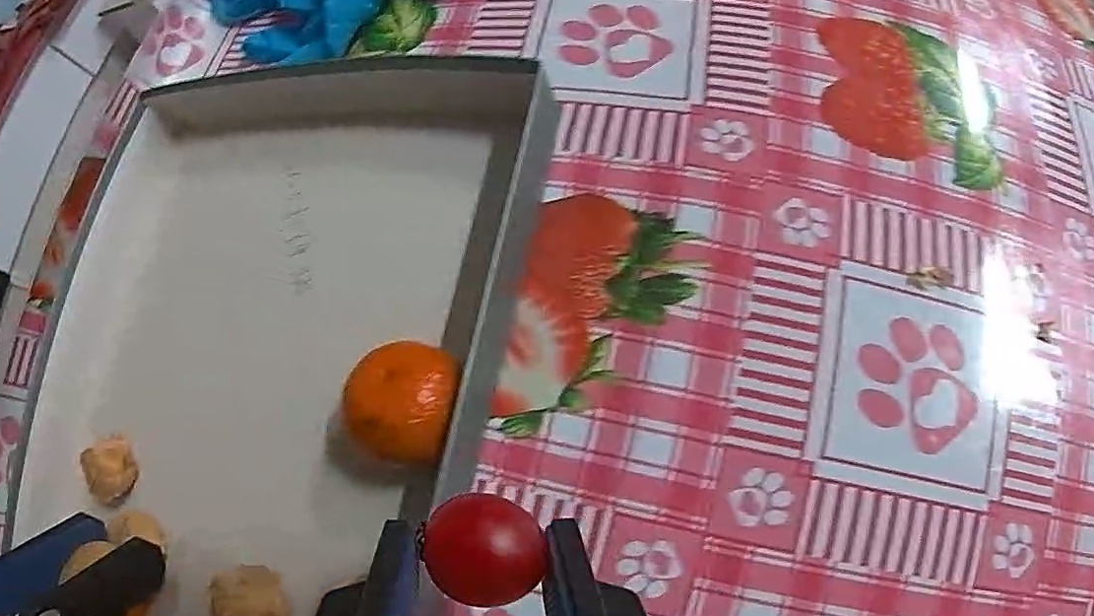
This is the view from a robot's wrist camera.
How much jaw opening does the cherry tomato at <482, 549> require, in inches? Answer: 0.9 in
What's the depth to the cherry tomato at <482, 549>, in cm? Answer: 11.1 cm
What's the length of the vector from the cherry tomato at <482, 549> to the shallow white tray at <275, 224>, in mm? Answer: 187 mm
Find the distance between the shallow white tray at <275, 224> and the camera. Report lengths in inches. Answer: 9.5 in
